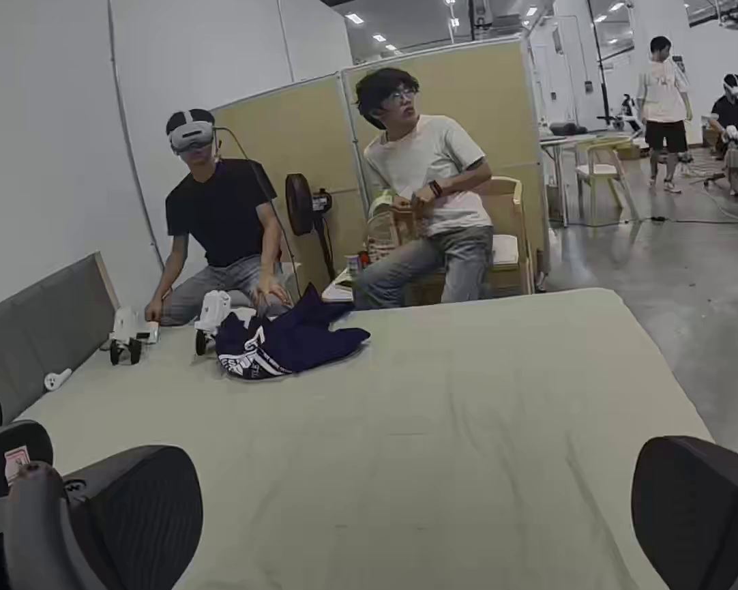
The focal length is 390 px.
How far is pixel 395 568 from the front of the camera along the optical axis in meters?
0.459

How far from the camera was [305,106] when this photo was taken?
2.020m

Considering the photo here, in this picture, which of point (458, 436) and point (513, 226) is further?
point (513, 226)

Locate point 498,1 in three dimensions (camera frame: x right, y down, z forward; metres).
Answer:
(2.163, -5.133, 5.214)

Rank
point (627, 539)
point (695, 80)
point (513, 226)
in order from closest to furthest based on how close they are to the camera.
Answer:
point (627, 539) → point (513, 226) → point (695, 80)

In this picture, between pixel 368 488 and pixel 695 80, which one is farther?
pixel 695 80

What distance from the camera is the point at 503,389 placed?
29.73 inches

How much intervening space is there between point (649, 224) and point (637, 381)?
110.15 inches

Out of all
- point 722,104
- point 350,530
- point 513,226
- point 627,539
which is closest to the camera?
point 627,539

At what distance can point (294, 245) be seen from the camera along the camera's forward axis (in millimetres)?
2219

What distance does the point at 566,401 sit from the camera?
0.664m

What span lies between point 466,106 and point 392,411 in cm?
164.8

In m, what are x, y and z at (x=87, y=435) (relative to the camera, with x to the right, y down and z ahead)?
(-0.815, 0.414, 0.896)

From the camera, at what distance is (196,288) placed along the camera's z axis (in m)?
1.680

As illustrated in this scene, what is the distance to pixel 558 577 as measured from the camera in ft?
1.224

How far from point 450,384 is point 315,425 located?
30.1 centimetres

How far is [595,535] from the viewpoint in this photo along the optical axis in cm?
40.6

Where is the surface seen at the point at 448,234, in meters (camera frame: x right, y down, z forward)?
(0.311, -0.235, 1.492)

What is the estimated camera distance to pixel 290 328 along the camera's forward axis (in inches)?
43.95

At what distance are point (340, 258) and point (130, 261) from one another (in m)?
1.184

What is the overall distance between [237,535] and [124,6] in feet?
8.287

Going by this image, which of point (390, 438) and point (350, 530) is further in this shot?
point (390, 438)

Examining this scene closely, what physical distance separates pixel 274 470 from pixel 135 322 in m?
0.992
